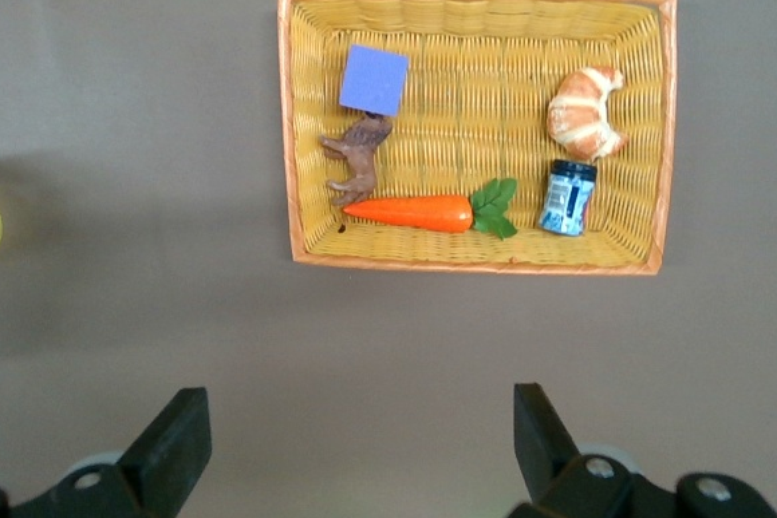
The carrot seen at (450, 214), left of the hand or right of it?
Right
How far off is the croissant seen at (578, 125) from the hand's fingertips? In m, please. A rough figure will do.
Approximately 0.45 m
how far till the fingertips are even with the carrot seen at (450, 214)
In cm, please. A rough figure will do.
Approximately 41 cm
